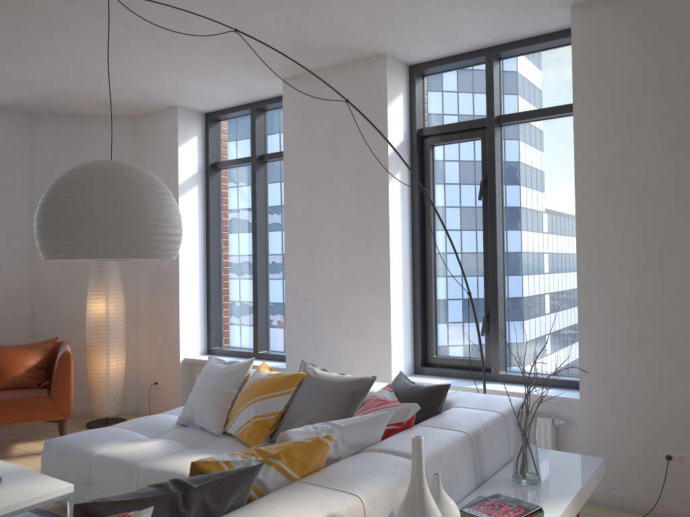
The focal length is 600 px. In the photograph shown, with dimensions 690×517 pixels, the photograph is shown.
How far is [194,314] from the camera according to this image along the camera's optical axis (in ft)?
19.0

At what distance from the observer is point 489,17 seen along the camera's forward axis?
12.5 ft

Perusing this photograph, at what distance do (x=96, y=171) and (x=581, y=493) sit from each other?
2361 millimetres

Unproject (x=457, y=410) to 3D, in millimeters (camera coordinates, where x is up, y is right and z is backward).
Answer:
(-727, 537, -2861)

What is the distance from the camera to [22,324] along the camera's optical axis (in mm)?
5765

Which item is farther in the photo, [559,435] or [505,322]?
[505,322]

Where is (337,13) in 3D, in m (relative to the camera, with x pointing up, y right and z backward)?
(1.52, -0.04, -3.70)

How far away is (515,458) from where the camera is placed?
253 centimetres

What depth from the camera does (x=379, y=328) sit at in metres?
4.40

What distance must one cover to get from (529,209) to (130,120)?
4054mm

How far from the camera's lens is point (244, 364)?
3.75 m

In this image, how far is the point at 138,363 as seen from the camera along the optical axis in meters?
5.98

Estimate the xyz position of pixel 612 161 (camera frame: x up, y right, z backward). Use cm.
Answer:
(57, 157, -350)

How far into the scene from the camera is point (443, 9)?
3668mm

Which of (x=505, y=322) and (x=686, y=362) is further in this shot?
(x=505, y=322)

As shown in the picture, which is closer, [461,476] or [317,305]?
[461,476]

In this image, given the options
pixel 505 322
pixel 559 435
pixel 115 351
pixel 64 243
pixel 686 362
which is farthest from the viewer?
pixel 115 351

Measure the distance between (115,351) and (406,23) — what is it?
3.82 m

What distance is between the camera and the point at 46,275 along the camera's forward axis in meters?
5.86

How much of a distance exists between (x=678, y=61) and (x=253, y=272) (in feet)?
12.2

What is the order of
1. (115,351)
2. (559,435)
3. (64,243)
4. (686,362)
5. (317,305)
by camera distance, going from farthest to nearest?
1. (115,351)
2. (317,305)
3. (559,435)
4. (686,362)
5. (64,243)

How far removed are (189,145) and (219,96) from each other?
25.5 inches

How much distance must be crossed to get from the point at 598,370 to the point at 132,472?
2674 mm
